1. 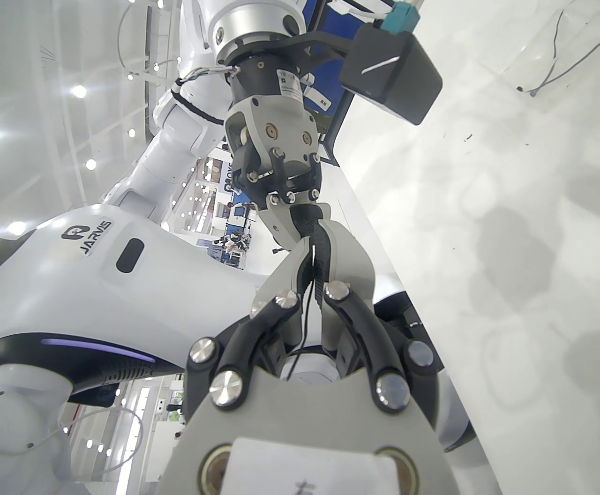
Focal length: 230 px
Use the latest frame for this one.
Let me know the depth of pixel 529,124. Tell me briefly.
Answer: I'd estimate 0.217 metres.
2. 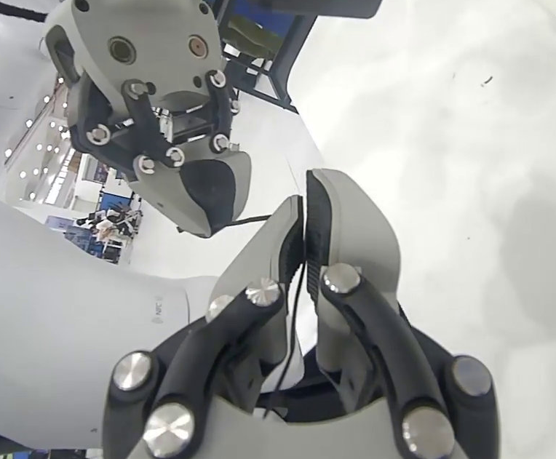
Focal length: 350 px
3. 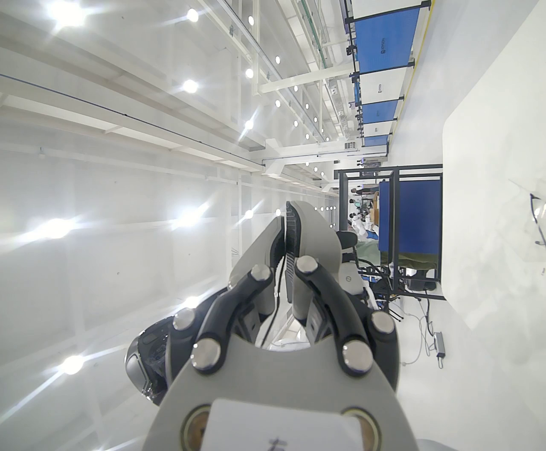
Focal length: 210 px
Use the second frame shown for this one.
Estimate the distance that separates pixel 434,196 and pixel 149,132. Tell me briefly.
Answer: The distance is about 0.271 metres.
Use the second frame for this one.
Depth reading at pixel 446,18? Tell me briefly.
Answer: It's roughly 0.347 metres from the lens.
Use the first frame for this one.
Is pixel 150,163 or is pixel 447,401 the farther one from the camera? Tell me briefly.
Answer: pixel 447,401
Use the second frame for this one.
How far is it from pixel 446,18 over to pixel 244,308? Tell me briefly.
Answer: Roughly 0.414 metres in a straight line.
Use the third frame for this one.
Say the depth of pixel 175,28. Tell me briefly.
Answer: It's roughly 3.014 metres from the lens.
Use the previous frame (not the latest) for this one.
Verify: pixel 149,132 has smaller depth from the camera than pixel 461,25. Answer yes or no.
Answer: Yes.
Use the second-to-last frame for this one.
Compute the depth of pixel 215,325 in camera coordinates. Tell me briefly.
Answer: Approximately 0.081 metres.
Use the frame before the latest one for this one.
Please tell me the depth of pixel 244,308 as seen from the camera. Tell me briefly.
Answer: Depth: 0.084 metres.
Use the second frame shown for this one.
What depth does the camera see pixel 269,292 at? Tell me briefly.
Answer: It's about 0.086 metres away.
